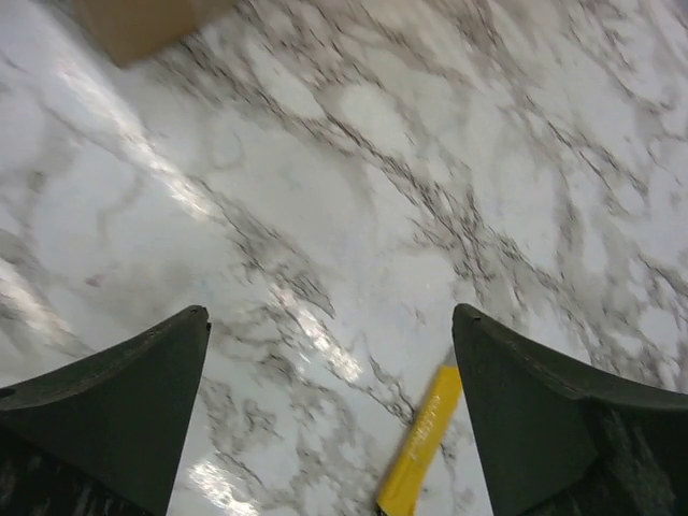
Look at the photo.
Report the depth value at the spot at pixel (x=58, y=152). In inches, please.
10in
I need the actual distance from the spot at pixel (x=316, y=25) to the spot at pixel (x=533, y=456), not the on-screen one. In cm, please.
32cm
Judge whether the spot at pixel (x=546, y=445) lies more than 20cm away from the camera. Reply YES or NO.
NO
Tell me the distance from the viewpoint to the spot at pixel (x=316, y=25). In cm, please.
32cm
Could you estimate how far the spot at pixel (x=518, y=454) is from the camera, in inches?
4in
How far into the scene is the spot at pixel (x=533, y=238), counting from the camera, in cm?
36cm
